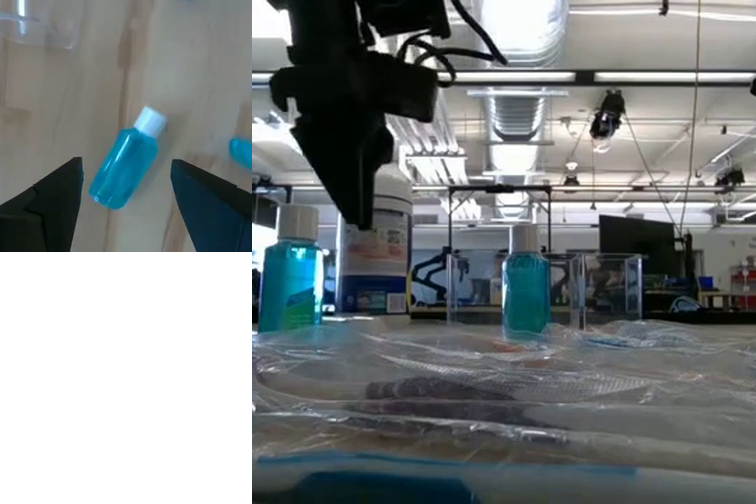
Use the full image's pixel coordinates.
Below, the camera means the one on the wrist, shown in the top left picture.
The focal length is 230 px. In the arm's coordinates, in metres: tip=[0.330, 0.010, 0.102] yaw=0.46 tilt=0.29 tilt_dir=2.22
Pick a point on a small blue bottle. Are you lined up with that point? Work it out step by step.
Small blue bottle: pixel (126, 168)
Going straight down, the gripper lands at: (125, 148)
Error right in the picture: about 0.001 m
Error up in the picture: about -0.016 m
Picture right, in the arm's axes = (cos(yaw), sin(yaw)) = (cos(0.46), sin(0.46)) = (0.896, 0.444)
Picture up, in the arm's axes = (-sin(yaw), cos(yaw)) = (-0.444, 0.896)
Move = error right * picture right + error up * picture up = 0.001 * (0.896, 0.444) + (-0.016) * (-0.444, 0.896) = (0.008, -0.014) m
New position = tip + move = (0.330, 0.010) + (0.008, -0.014) = (0.338, -0.004) m
Distance to move = sqrt(0.008^2 + (-0.014)^2) = 0.016 m
Lined up (within 0.02 m)? 0.016 < 0.02, so yes
